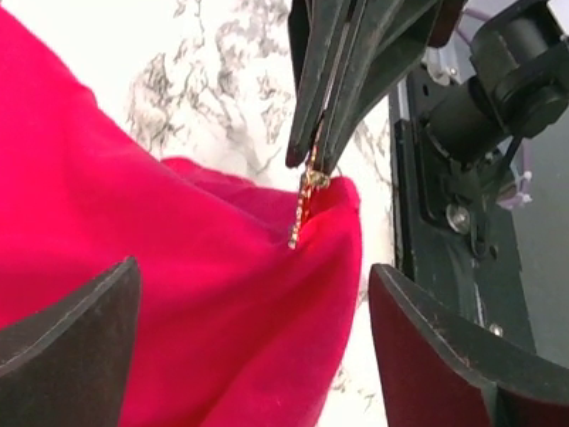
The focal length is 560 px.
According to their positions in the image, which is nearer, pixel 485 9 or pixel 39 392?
pixel 39 392

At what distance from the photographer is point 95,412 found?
0.113 meters

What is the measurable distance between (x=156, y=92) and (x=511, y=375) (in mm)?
336

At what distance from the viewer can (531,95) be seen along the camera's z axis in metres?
0.417

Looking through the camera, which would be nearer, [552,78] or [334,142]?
[334,142]

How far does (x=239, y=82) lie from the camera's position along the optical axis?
0.421m

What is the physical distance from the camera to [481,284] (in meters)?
0.454

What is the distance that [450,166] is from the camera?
19.58 inches

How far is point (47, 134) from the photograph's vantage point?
11.69 inches

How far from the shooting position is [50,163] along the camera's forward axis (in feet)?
0.948

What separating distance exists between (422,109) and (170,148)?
268 mm

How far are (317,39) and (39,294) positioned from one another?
0.177m

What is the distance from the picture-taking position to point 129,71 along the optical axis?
1.213 feet

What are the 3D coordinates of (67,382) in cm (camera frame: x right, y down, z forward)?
(-3.8, 3.0, 9.7)

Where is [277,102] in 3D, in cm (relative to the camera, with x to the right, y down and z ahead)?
(-0.6, -8.6, 43.3)

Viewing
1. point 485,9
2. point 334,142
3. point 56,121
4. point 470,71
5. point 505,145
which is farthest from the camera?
point 485,9

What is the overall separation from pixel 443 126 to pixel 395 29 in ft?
1.090

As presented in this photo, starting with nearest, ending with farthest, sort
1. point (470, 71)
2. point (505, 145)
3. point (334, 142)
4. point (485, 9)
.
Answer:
1. point (334, 142)
2. point (505, 145)
3. point (470, 71)
4. point (485, 9)

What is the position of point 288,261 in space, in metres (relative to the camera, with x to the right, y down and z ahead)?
(0.001, 0.015, 0.171)

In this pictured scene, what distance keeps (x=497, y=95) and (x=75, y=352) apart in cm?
40.2

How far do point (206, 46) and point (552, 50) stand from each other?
254 mm

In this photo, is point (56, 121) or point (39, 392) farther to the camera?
point (56, 121)

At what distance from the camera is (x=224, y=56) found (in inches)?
16.83
